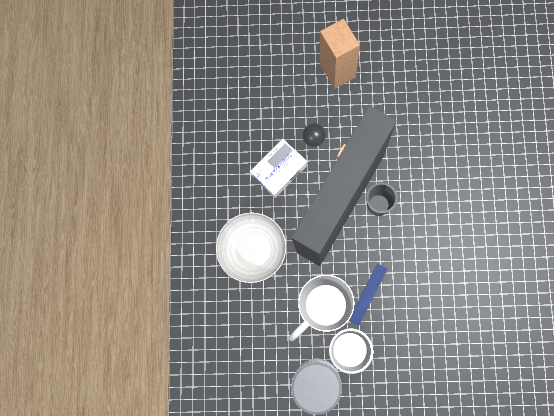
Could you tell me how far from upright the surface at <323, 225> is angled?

90 deg.

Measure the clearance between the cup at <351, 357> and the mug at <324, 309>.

8 mm.

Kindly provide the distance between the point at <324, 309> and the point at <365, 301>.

68 mm.

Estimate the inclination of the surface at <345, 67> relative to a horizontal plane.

90 deg.

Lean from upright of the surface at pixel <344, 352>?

90 deg.

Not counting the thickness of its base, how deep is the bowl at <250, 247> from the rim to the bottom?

31 mm.

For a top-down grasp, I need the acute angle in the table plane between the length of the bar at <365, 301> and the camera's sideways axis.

62 deg.

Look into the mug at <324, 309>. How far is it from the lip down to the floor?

106 mm.

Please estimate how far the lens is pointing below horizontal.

79 deg.

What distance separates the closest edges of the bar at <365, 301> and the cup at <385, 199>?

78 mm.

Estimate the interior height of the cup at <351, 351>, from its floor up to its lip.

47 mm.

